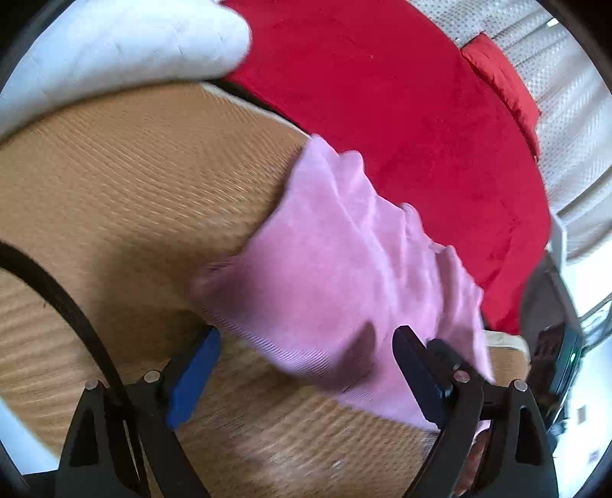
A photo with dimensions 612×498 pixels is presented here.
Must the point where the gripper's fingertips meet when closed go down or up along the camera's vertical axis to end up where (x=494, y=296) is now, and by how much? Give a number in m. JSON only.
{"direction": "down", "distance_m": 0.066}

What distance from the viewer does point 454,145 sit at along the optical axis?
42.1cm

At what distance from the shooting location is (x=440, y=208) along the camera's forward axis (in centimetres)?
46.7

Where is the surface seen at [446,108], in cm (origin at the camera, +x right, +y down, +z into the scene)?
(33.1, -36.3, 39.1)

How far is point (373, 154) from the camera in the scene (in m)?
0.418

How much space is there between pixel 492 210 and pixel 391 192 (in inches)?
12.86

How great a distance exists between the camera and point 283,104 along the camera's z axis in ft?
1.176

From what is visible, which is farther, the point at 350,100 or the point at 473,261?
the point at 473,261

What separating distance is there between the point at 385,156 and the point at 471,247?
328 millimetres

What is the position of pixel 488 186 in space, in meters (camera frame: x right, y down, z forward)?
(0.476, -0.200, 0.455)

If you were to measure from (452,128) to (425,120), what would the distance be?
8.2 centimetres

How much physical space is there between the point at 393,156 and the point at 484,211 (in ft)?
0.998

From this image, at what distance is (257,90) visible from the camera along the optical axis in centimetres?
33.1

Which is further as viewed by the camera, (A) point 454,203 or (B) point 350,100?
(A) point 454,203

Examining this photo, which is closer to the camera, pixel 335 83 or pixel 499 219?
pixel 335 83

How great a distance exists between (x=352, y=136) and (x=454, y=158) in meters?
0.259

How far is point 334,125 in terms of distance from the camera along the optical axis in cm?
38.8

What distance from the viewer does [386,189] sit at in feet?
1.459

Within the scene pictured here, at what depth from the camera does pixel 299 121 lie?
14.73 inches

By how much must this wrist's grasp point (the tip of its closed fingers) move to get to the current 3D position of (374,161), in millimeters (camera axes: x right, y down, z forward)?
(136, -236, 292)

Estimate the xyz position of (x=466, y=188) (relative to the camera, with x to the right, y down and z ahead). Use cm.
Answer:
(38.8, -18.2, 45.4)

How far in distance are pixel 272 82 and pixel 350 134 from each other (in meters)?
0.180

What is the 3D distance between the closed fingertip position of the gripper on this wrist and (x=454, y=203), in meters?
0.517

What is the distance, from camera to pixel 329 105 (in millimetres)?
373

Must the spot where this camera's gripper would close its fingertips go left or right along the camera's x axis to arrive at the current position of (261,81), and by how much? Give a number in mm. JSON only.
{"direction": "left", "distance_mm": 80}
